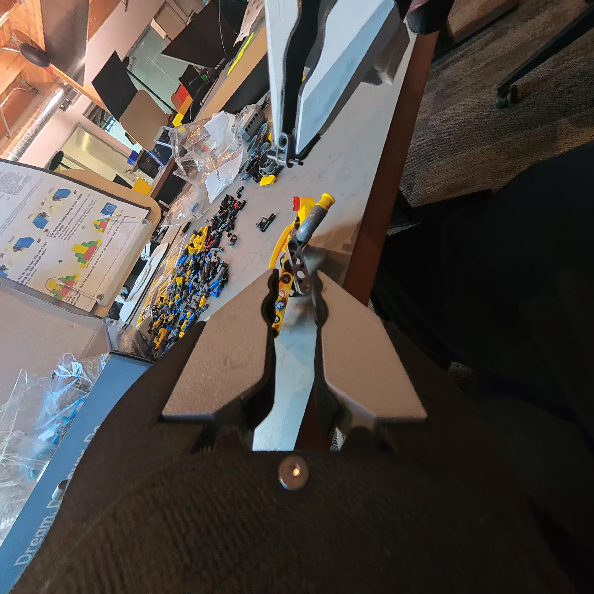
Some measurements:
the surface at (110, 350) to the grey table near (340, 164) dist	12.8 inches.
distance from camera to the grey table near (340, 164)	9.1 inches.
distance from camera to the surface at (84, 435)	11.4 inches.
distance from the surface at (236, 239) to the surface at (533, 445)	14.9 inches.
